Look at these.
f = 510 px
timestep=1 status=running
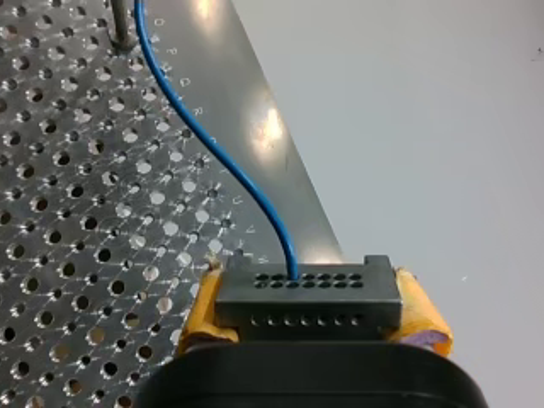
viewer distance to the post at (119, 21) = 308mm
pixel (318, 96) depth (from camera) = 441mm
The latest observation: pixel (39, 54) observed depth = 308mm
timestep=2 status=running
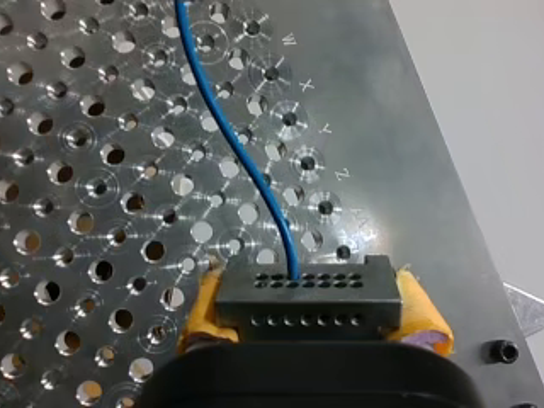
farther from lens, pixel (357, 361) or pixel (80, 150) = Pixel (80, 150)
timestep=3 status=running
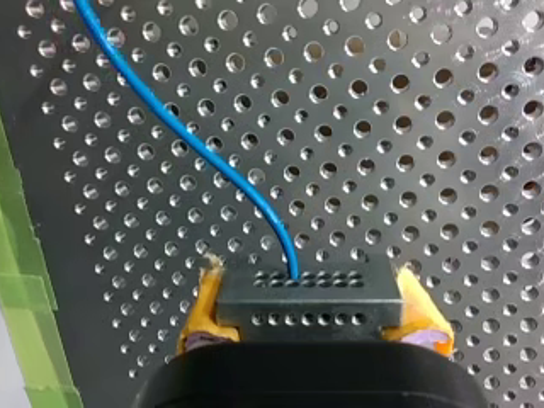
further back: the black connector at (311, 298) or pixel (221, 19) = Pixel (221, 19)
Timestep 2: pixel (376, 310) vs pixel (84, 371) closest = Pixel (376, 310)
